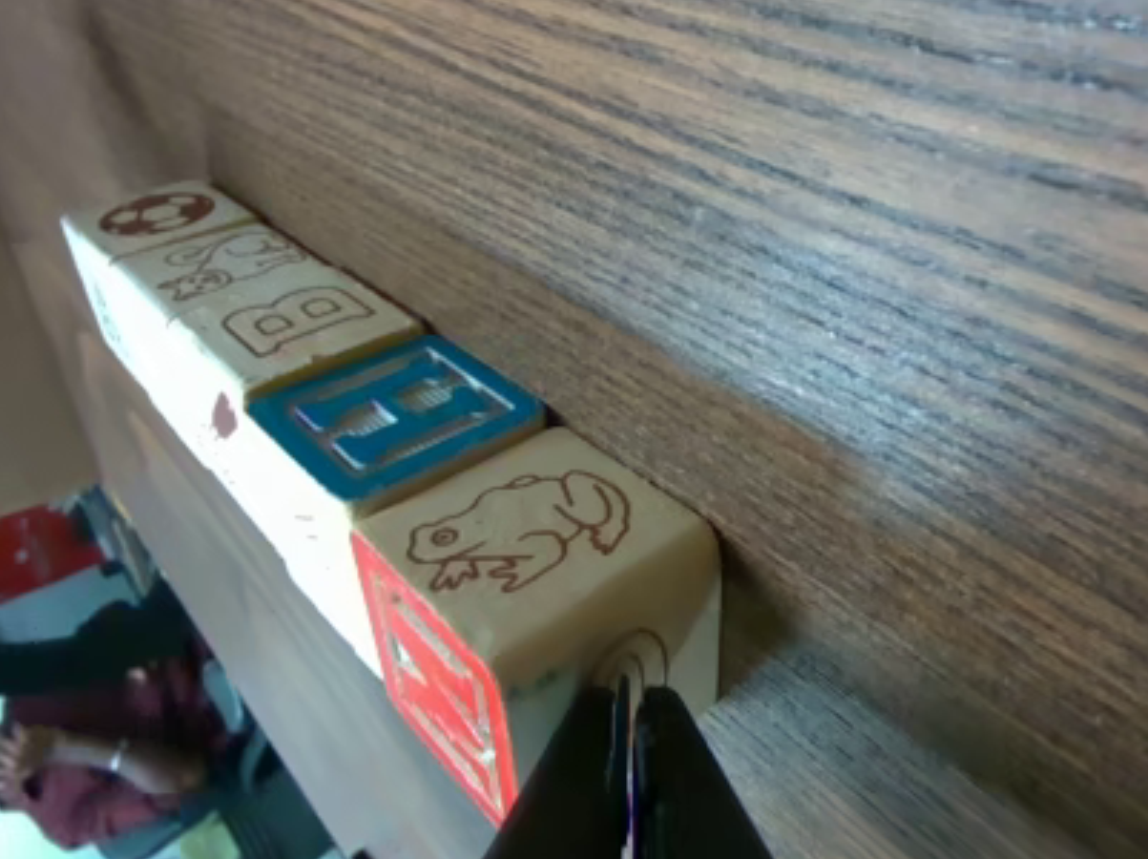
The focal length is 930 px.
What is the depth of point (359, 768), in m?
0.315
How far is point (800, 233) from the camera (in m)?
0.076
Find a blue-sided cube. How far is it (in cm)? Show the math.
Location: (405, 416)
Edges: (299, 460), (511, 383)
Size in the image = √((511 − 299)² + (460 − 383)²) = 226 px
Physical size ≈ 2.8 cm
Distance from the camera = focal length × physical size ÷ size in the image = 930 × 2.8 ÷ 226 = 11.5 cm
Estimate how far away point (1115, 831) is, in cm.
7.5
